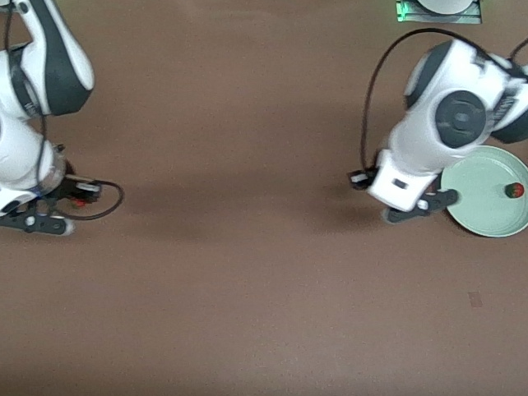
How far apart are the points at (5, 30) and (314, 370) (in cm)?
99.9
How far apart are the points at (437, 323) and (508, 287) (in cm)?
16.6
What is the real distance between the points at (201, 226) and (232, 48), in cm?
42.0
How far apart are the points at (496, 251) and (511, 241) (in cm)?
3.9
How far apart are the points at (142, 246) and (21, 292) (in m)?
0.248
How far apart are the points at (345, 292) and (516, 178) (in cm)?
43.7
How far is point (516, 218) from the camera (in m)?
1.086
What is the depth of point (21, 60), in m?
0.687
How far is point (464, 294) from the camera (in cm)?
104.3
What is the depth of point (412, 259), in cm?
106.7
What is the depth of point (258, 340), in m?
1.016
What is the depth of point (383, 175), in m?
0.774
